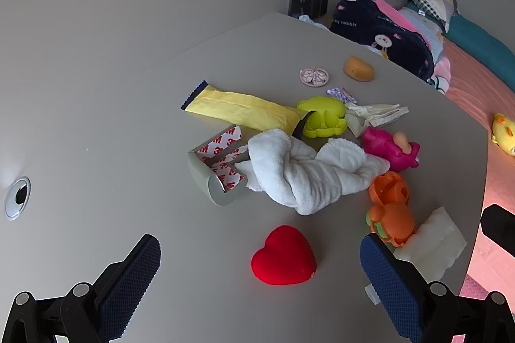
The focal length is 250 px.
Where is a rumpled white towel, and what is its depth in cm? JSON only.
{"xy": [306, 176], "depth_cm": 18.0}
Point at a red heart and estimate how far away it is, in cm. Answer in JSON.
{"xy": [284, 256], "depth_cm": 17.0}
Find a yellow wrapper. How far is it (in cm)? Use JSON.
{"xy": [239, 110], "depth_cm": 24.6}
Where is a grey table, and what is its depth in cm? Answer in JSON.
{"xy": [110, 112], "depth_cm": 27.8}
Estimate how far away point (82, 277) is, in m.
0.17
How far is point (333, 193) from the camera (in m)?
0.19
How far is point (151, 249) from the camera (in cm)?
9.6
